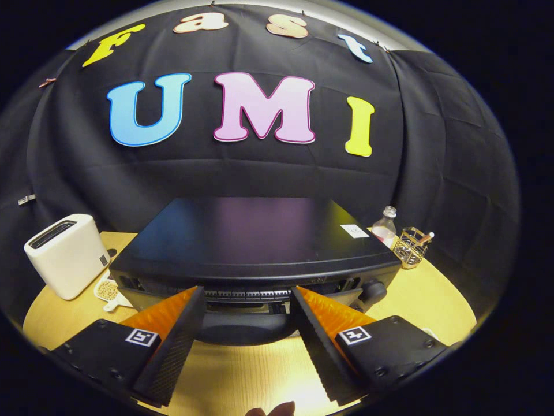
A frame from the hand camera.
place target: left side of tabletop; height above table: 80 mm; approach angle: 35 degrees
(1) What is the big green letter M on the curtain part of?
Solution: The M is pink, not green; it's part of "UMI".
(2) what is distance between the point seen at [107, 291] and the point seen at [373, 289]
Write numbers in words.
Solution: Four hundred fifty-seven millimetres.
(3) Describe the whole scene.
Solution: A large black box-shaped appliance sits on a light wooden table, with a white toaster-like object to its left and a clear bottle and a small wire basket to its right. Behind the table hangs a dark curtain with colourful letters spelling "Fast UMI". Two gripper jaws with orange parts and black-and-white square markers reach in from the bottom.
(4) Compare the black toaster oven seen at [246, 237] with pixel [279, 151]: which one is closer to the camera?
Solution: The black toaster oven seen at [246, 237].
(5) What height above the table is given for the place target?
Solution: 80 mm
(6) If I'm looking through this camera, how far away is pixel [137, 286]? Write numbers in words.
Solution: One hundred thirty-one millimetres.
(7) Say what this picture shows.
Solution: A wide-angle view from a gripper facing a black box-shaped appliance on a wooden table, in front of a dark curtain with colourful lettering.
